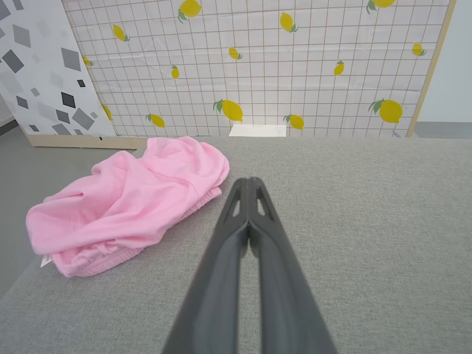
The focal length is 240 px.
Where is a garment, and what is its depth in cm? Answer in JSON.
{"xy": [107, 217], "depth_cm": 24.5}
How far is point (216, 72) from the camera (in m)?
0.863
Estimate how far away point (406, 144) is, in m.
0.396
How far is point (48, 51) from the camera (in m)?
0.903
